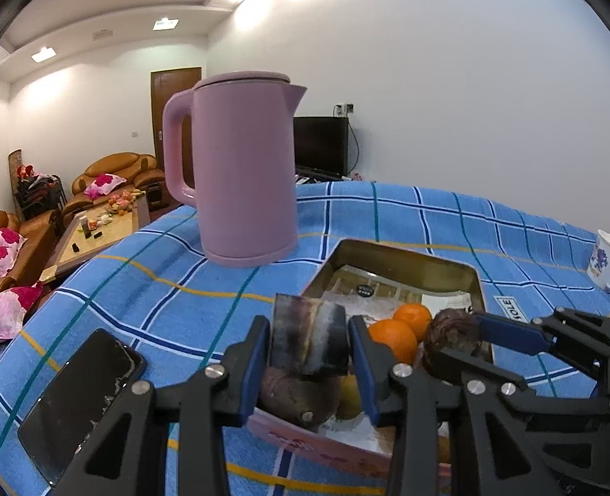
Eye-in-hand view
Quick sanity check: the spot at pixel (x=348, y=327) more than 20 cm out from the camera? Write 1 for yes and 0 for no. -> 0
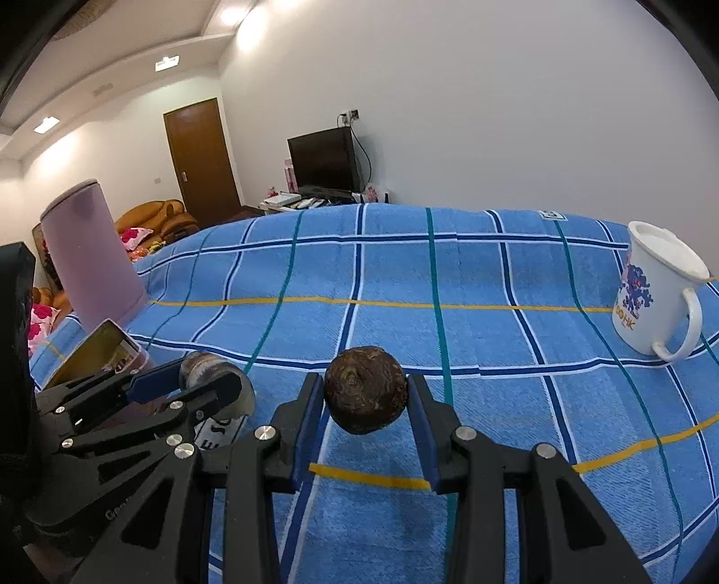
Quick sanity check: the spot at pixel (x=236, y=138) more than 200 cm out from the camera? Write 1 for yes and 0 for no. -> 1
